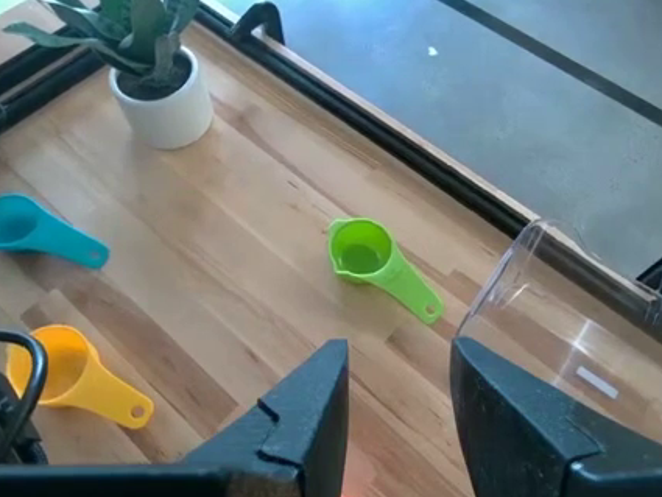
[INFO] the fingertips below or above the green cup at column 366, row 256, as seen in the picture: below
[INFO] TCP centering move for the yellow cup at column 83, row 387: 24.9 cm to the left / 19.2 cm down
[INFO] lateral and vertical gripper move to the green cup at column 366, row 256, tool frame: 0.1 cm to the left / 11.7 cm down
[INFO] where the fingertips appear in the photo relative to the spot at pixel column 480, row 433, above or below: above
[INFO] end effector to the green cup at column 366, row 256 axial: 41.2 cm
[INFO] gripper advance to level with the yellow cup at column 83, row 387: 27.8 cm
